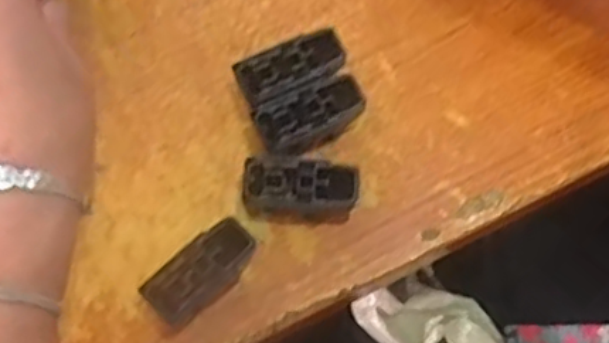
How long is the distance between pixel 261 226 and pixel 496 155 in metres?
0.112

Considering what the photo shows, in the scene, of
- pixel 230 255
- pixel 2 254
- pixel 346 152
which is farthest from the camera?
pixel 346 152

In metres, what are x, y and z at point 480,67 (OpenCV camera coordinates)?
(0.084, -0.049, 0.393)

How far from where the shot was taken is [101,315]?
0.354 meters

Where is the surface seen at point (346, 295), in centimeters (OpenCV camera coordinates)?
(1.8, 5.4, 35.6)

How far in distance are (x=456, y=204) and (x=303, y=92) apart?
0.084m

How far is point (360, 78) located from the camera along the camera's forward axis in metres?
0.393

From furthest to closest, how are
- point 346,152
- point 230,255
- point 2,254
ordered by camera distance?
point 346,152, point 230,255, point 2,254

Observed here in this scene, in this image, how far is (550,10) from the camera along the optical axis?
1.332ft

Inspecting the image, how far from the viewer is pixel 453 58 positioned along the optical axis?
39.5 centimetres

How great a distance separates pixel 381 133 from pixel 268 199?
65 mm

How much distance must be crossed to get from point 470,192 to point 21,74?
0.194m

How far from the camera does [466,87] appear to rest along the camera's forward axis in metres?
0.389

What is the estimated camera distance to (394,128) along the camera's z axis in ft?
1.257

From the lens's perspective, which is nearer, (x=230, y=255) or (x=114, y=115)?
(x=230, y=255)

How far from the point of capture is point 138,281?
35.9 centimetres

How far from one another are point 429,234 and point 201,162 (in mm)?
108

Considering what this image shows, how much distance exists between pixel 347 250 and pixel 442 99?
8.5 centimetres

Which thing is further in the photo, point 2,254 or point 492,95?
point 492,95

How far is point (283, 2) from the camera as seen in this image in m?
0.407

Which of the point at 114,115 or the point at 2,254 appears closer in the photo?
the point at 2,254

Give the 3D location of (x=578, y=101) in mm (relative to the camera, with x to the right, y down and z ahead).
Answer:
(129, -33, 386)

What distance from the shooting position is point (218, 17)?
15.88 inches
